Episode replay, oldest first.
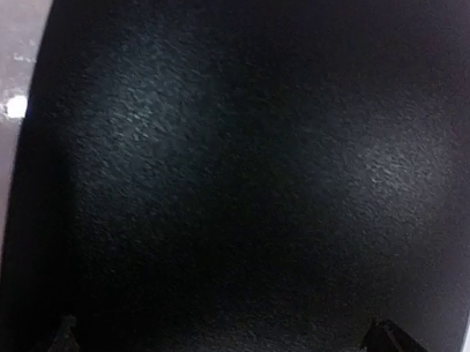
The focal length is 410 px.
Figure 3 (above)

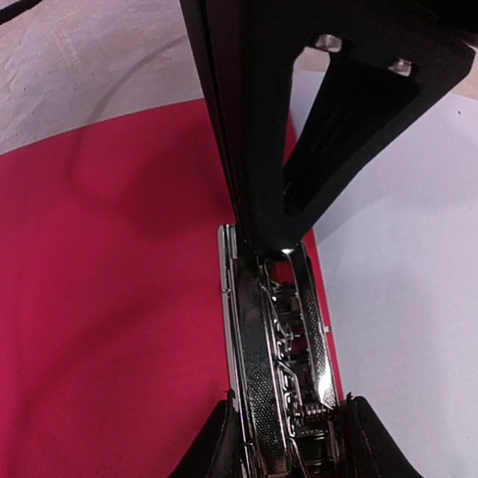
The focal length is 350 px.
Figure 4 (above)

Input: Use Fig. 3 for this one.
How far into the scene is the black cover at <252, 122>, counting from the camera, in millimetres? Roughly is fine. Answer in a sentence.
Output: The depth is 128 mm.
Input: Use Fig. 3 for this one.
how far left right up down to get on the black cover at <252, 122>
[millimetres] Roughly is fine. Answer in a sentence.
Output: Go 10 mm right and 37 mm up.
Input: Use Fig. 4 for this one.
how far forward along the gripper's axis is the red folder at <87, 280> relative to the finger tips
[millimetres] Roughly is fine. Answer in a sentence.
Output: The red folder at <87, 280> is 36 mm ahead.
